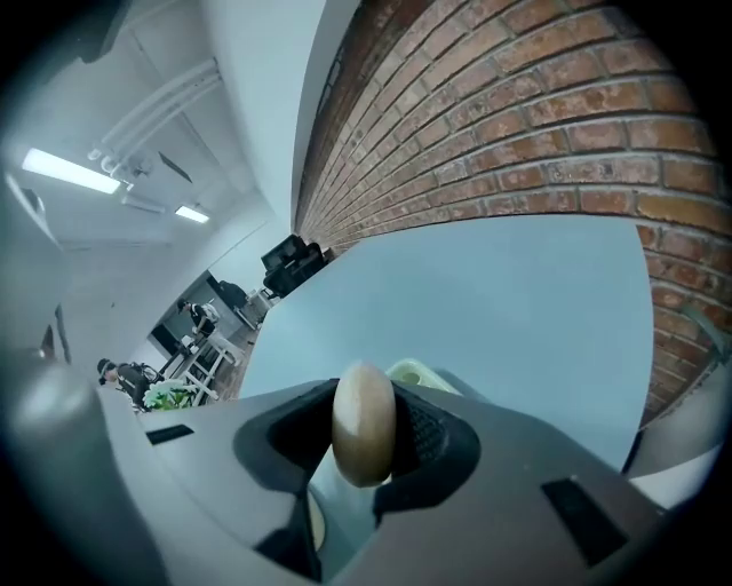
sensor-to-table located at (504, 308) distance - 18.8 cm
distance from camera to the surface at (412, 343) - 23.6 cm
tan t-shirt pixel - not in this picture
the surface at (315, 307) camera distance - 57.7 cm
